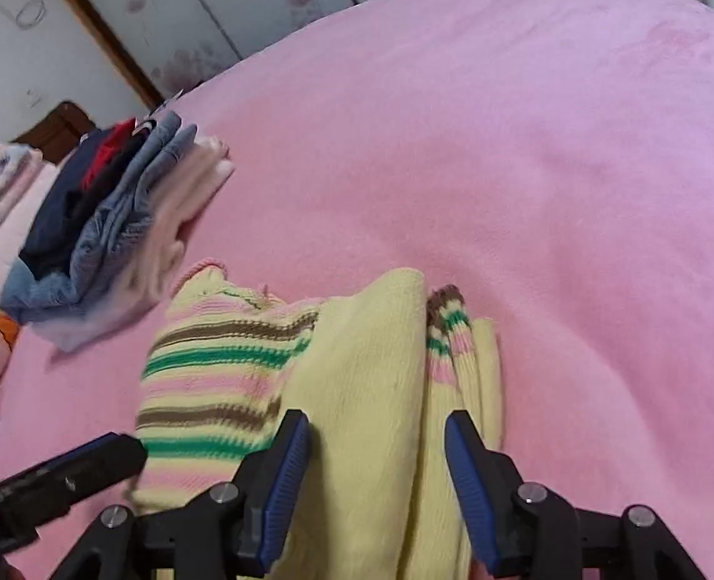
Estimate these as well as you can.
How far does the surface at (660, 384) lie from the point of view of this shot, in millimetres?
Roughly 115mm from the viewpoint.

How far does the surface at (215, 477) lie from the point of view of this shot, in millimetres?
Roughly 130mm from the viewpoint.

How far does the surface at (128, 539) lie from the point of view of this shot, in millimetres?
Roughly 55mm from the viewpoint.

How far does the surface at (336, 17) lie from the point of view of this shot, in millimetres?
Roughly 1008mm from the viewpoint.

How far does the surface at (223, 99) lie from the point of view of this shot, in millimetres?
Roughly 827mm from the viewpoint.

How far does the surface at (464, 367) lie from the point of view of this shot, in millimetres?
Roughly 149mm from the viewpoint.

